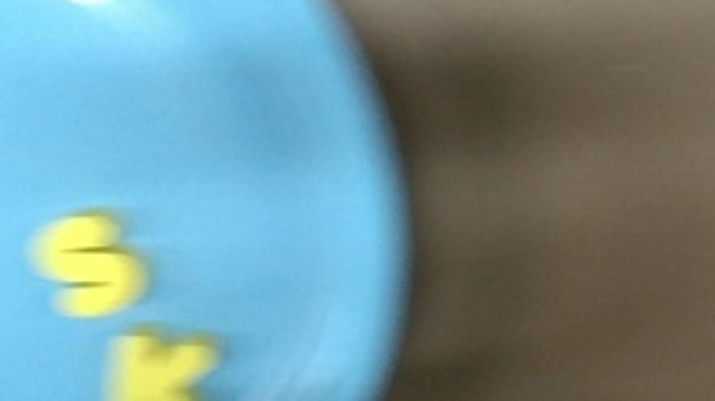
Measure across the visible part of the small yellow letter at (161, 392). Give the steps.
Physical span ≈ 2.3 cm
Edges: (106, 386), (198, 397)
Span in pixels = √((198 - 106)² + (397 - 386)²) = 93 px
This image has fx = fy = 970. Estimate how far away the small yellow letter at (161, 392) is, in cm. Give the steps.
Distance from the camera = focal length × physical span / span in pixels = 970 × 2.3 / 93 = 24.0 cm
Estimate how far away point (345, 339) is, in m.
0.222
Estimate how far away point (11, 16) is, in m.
0.210
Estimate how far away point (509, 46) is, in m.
0.217
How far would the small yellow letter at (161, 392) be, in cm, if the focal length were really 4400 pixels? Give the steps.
Distance from the camera = focal length × physical span / span in pixels = 4400 × 2.3 / 93 = 108.8 cm
